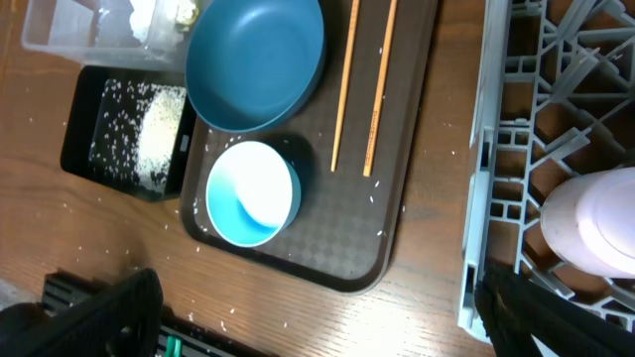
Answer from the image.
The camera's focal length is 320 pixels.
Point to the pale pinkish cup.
(590,223)
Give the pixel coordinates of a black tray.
(81,139)
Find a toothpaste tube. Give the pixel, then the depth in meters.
not visible
